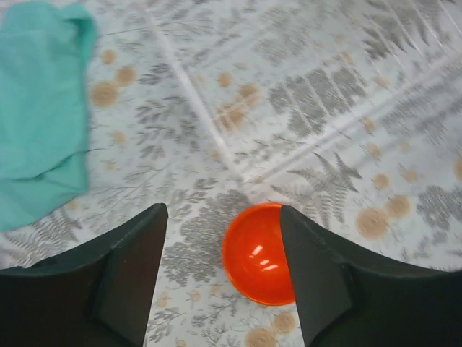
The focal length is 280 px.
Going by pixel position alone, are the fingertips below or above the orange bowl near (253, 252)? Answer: The fingertips appear above the orange bowl near (253, 252) in the image.
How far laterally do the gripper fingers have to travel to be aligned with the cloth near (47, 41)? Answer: Something like 231 mm to the left.
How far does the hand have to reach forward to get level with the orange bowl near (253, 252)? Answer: Still 65 mm.
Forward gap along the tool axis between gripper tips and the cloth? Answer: Still 282 mm.
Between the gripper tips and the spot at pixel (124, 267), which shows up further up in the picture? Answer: In the picture, the gripper tips appear further up.
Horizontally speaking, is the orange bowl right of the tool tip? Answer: yes
